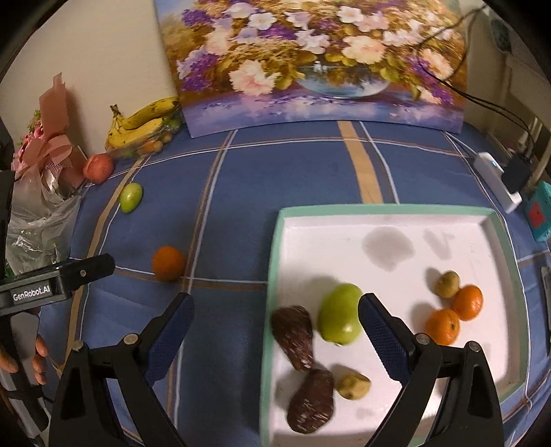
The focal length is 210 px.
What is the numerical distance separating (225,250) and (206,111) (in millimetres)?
285

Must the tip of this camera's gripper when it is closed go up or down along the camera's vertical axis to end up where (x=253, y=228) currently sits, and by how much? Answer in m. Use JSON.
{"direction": "up", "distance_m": 0.044}

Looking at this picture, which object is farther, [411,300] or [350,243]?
[350,243]

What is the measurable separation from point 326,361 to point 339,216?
138mm

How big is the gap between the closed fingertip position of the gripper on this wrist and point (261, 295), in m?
0.07

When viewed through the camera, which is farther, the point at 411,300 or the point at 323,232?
the point at 323,232

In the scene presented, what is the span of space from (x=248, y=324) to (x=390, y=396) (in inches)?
5.74

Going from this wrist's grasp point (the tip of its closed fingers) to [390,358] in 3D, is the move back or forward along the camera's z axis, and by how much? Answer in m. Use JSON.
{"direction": "back", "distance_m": 0.062}

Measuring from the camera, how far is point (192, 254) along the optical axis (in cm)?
22.7

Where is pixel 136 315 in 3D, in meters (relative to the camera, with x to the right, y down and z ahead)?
(-0.162, 0.093, 0.195)

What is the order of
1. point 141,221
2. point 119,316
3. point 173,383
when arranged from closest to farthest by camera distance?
point 173,383 → point 119,316 → point 141,221

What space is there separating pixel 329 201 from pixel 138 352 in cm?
22.3

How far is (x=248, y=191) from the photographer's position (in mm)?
259

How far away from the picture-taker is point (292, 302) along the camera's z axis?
181mm

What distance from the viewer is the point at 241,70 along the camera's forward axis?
27.5 centimetres

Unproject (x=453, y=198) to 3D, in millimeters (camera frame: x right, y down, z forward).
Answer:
(241, -50, 206)

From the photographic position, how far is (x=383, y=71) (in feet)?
0.80

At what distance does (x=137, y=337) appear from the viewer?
6.3 cm

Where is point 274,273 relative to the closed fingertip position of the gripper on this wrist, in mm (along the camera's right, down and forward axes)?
(-1, -5, 48)

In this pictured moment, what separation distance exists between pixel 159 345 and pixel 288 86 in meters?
0.38

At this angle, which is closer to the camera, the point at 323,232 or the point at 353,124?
the point at 323,232

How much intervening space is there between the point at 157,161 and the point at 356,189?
14.29 inches

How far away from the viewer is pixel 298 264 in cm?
20.0

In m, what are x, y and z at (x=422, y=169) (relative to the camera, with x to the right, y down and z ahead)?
(0.214, -0.097, 0.240)

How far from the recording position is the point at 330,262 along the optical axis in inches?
7.69

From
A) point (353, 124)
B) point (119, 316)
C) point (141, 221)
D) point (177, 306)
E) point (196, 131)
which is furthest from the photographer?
point (196, 131)

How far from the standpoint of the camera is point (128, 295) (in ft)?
0.69
